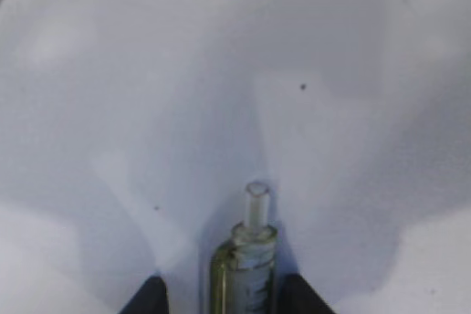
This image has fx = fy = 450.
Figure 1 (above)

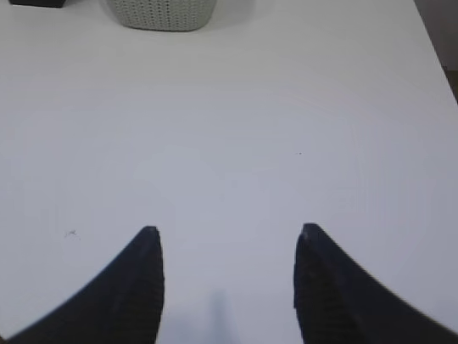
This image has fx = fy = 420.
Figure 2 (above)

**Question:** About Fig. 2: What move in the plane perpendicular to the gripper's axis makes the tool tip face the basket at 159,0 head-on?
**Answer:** left: 72 mm and up: 29 mm

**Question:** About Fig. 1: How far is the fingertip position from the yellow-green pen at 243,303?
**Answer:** 13 mm

